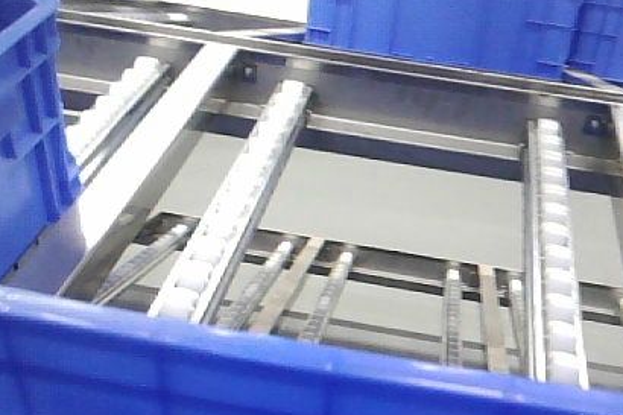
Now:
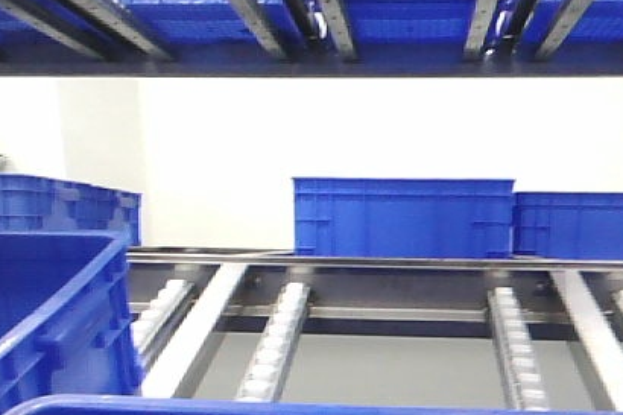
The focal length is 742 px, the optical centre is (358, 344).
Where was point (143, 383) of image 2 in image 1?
[79, 201]
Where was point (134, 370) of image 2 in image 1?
[65, 185]
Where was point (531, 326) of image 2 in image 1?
[572, 173]
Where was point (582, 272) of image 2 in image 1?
out of view
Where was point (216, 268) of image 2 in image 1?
[198, 48]
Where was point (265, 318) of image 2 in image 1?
[252, 122]
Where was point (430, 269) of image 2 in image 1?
[462, 84]
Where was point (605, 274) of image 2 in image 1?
out of view
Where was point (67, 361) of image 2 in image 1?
out of view
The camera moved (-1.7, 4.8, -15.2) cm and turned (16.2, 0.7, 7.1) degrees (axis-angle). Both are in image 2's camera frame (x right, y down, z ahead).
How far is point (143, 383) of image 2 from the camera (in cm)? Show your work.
In image 1: (79, 201)
Lens distortion: small
With the camera's turn undone = (79, 201) rotated by (-16.2, -0.7, -7.1) degrees = (68, 448)
Disparity in x = 68 - 143 = -75 px
Pixels from centre = 68 - 358 = -290 px
Depth = (focal length · move right - pixels from centre · move ahead) / disparity = (742 · (-1.7) - (-290) · (-15.2)) / (-75) = (-1261.4 - 4408) / (-75) = -5669.4 / (-75) = 75.6 cm
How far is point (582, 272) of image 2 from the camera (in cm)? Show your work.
In image 1: out of view, so can't triangulate
Depth by eye ≈ 102.3 cm
